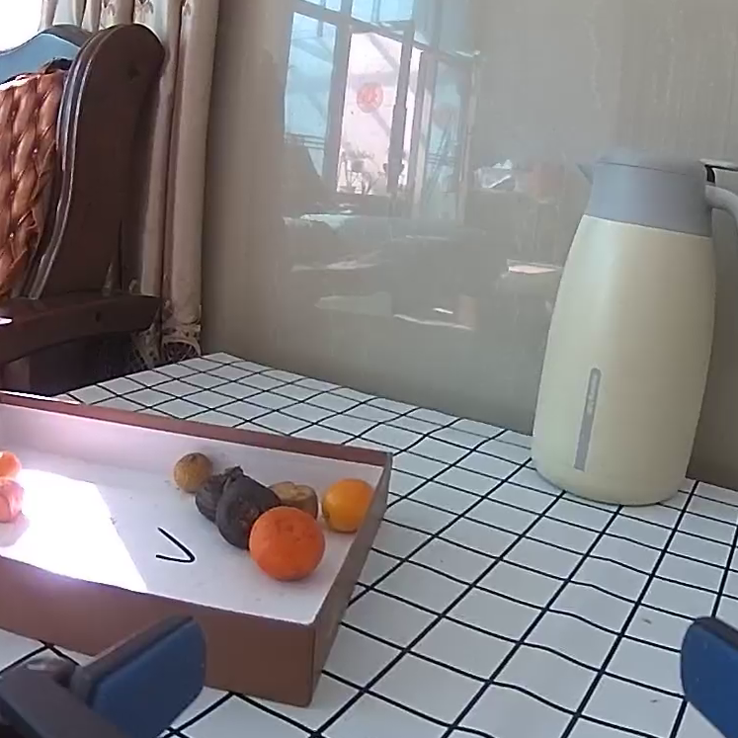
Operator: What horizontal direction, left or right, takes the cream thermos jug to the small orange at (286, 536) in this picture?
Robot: Left
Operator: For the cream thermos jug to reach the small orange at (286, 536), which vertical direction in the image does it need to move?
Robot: Down
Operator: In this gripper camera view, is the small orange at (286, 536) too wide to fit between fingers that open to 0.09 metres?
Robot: No
